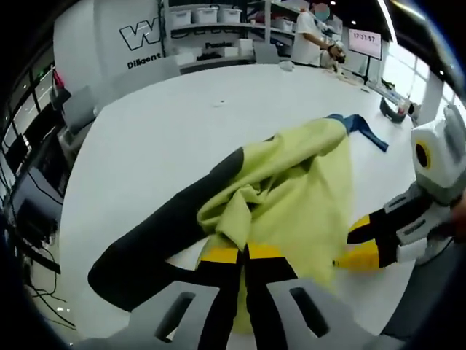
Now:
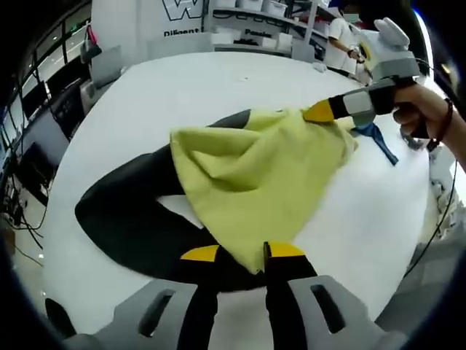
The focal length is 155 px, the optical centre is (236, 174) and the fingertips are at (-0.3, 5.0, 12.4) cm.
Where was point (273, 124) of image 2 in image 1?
[270, 156]
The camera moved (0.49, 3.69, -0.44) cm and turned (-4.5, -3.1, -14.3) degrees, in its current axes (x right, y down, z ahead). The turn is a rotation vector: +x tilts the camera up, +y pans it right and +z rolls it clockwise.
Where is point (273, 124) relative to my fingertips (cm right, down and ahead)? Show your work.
In image 1: (270, 156)
Lens distortion: too large to triangulate
Estimated depth ≈ 19.1 cm
Right of the camera ≈ 4.9 cm
Down from the camera ≈ -6.6 cm
Offset = (right, down, depth) − fingertips = (4.9, -6.6, 19.1) − (-0.3, 5.0, 12.4) = (5.2, -11.6, 6.7) cm
Between the fingers? no
